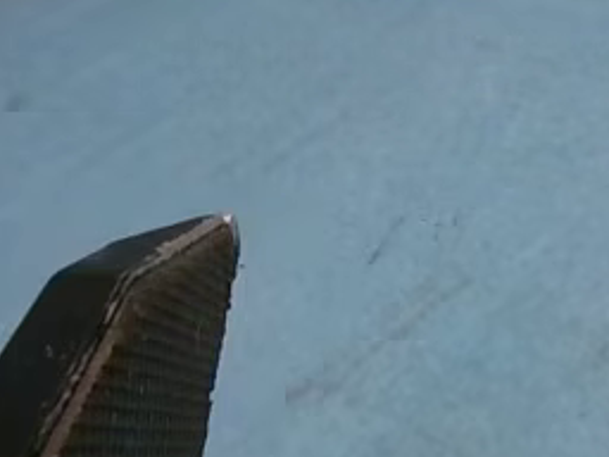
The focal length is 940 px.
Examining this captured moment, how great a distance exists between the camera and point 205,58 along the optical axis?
289 millimetres

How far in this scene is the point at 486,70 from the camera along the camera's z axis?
25.1 centimetres

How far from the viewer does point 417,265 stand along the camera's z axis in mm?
204

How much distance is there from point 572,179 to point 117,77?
0.146 metres

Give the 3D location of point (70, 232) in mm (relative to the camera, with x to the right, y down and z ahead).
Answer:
(-56, 0, 242)

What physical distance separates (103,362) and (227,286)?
0.033 metres

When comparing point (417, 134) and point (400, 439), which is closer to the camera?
point (400, 439)

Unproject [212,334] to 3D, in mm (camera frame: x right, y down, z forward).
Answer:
(-9, 11, 104)

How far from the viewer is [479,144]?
0.750ft

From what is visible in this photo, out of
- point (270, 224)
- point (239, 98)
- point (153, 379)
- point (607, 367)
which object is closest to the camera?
point (153, 379)

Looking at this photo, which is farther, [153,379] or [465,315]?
[465,315]

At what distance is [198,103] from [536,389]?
0.138 m

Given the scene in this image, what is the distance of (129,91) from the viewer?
285 mm

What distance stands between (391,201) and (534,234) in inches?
1.43

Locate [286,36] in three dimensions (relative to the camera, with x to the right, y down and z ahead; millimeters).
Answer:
(-5, -58, 287)

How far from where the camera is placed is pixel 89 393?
0.246 feet

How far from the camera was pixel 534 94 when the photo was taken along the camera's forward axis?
9.39 inches

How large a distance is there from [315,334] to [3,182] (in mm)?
111

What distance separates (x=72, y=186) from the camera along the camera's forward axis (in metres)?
0.256

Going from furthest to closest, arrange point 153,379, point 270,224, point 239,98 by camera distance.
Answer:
point 239,98 → point 270,224 → point 153,379

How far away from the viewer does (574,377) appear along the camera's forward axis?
6.82 inches

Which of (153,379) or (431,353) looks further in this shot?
(431,353)
